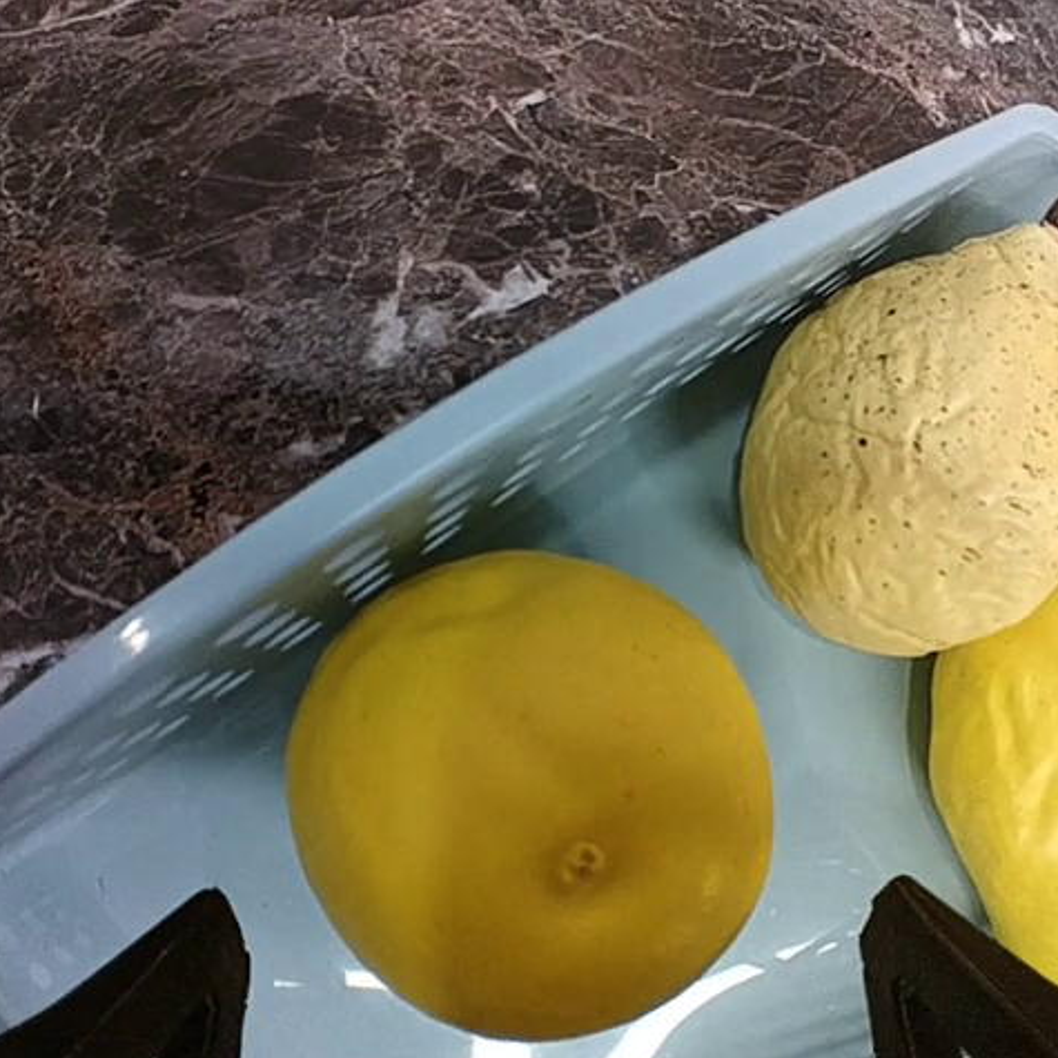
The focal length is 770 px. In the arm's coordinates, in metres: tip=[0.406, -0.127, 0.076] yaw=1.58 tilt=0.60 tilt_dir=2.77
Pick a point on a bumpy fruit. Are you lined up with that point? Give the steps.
Bumpy fruit: pixel (927, 439)
Going straight down, the gripper lands at: (558, 938)
Error right in the picture ≈ 0.058 m
Error up in the picture ≈ 0.068 m
Picture right, in the arm's axes = (cos(yaw), sin(yaw)) = (cos(1.58), sin(1.58)) = (-0.009, 1.000)
Picture up, in the arm's axes = (-sin(yaw), cos(yaw)) = (-1.000, -0.009)
Move = error right × picture right + error up × picture up = 0.058 × (-0.009, 1.000) + 0.068 × (-1.000, -0.009) = (-0.069, 0.057) m
Target = tip + move = (0.406, -0.127) + (-0.069, 0.057) = (0.337, -0.070) m
Length of the move = √((-0.069)² + 0.057²) = 0.089 m
Lined up (within 0.02 m)? 0.089 ≥ 0.02, so no
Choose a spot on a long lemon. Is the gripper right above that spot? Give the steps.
Long lemon: pixel (1052, 776)
Going straight down, the gripper lands at: (558, 938)
Error right in the picture ≈ 0.109 m
Error up in the picture ≈ 0.007 m
Picture right, in the arm's axes = (cos(yaw), sin(yaw)) = (cos(1.58), sin(1.58)) = (-0.009, 1.000)
Picture up, in the arm's axes = (-sin(yaw), cos(yaw)) = (-1.000, -0.009)
Move = error right × picture right + error up × picture up = 0.109 × (-0.009, 1.000) + 0.007 × (-1.000, -0.009) = (-0.008, 0.109) m
Target = tip + move = (0.406, -0.127) + (-0.008, 0.109) = (0.398, -0.018) m
Length of the move = √((-0.008)² + 0.109²) = 0.109 m
Lined up (within 0.02 m)? 0.109 ≥ 0.02, so no
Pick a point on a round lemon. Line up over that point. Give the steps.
Round lemon: pixel (524, 787)
Going straight down, the gripper lands at: (558, 938)
Error right in the picture ≈ -0.005 m
Error up in the picture ≈ 0.023 m
Picture right, in the arm's axes = (cos(yaw), sin(yaw)) = (cos(1.58), sin(1.58)) = (-0.009, 1.000)
Picture up, in the arm's axes = (-sin(yaw), cos(yaw)) = (-1.000, -0.009)
Move = error right × picture right + error up × picture up = -0.005 × (-0.009, 1.000) + 0.023 × (-1.000, -0.009) = (-0.023, -0.005) m
Target = tip + move = (0.406, -0.127) + (-0.023, -0.005) = (0.383, -0.132) m
Length of the move = √((-0.023)² + (-0.005)²) = 0.024 m
Lined up before the move (within 0.02 m)? 0.024 ≥ 0.02, so no
